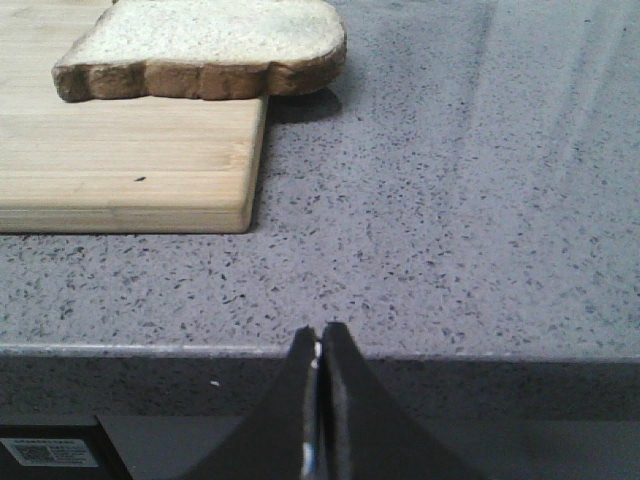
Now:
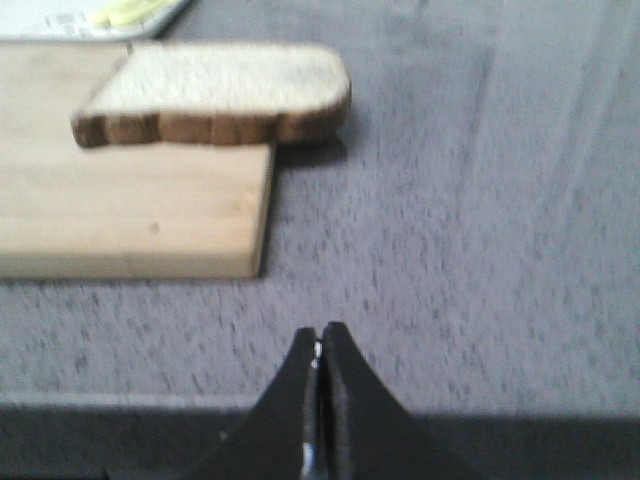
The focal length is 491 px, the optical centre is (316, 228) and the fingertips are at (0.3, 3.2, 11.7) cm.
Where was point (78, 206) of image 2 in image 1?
[61, 159]
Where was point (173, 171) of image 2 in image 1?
[160, 124]
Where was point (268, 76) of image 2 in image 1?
[259, 26]
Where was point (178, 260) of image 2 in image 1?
[166, 213]
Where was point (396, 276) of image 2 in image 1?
[391, 228]
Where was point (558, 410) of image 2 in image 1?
[553, 353]
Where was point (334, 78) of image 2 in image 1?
[328, 28]
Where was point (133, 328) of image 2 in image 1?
[120, 279]
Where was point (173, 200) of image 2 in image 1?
[160, 153]
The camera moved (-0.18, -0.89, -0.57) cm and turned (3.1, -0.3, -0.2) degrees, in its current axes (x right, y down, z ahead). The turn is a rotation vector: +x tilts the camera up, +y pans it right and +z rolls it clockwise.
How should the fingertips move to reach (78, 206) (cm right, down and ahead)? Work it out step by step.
Same point in image 1: (61, 159)
Lens distortion: small
With the camera's turn undone = (61, 159) rotated by (-3.1, 0.3, 0.2) degrees = (66, 185)
Disparity in y = 185 − 206 = -21 px
Pixels from centre = 185 − 228 = -43 px
Depth = (focal length × move down − pixels from centre × move ahead) / disparity = (491 × (-0.89) − (-43) × (-0.57)) / (-21) = (-436.99 − 24.51) / (-21) = -461.5 / (-21) = 22.0 cm
Right of the camera = (x − centre x) × depth / focal length = (78 − 316) × 22.0 / 491 = -10.7 cm
Down from the camera = (y − centre y) × depth / focal length = (206 − 228) × 22.0 / 491 = -1.0 cm
From the fingertips = (right, down, depth) − fingertips = (-10.7, -1.0, 22.0) − (0.3, 3.2, 11.7) = (-11.0, -4.2, 10.3) cm
Between the fingers? no
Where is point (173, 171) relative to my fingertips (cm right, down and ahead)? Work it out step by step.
Same point in image 1: (160, 124)
Lens distortion: small
With the camera's turn undone = (160, 124) rotated by (-3.1, 0.3, 0.2) degrees = (165, 151)
Disparity in y = 151 − 171 = -20 px
Pixels from centre = 151 − 228 = -77 px
Depth = (focal length × move down − pixels from centre × move ahead) / disparity = (491 × (-0.89) − (-77) × (-0.57)) / (-20) = (-436.99 − 43.89) / (-20) = -480.88 / (-20) = 24.0 cm
Right of the camera = (x − centre x) × depth / focal length = (173 − 316) × 24.0 / 491 = -7.0 cm
Down from the camera = (y − centre y) × depth / focal length = (171 − 228) × 24.0 / 491 = -2.8 cm
From the fingertips = (right, down, depth) − fingertips = (-7.0, -2.8, 24.0) − (0.3, 3.2, 11.7) = (-7.3, -6.0, 12.3) cm
Between the fingers? no
